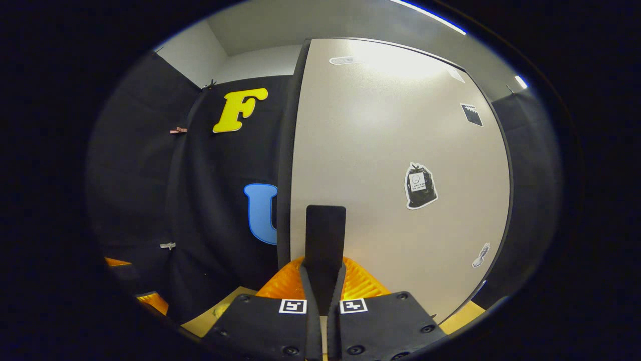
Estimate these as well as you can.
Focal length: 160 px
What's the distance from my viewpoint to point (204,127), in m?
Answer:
The camera is 0.775 metres from point (204,127).
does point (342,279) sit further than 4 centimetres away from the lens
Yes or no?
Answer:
yes
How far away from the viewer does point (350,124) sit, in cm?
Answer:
Around 16.0 centimetres.
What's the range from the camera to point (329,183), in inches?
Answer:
About 6.2 inches.
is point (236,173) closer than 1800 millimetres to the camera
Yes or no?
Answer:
yes
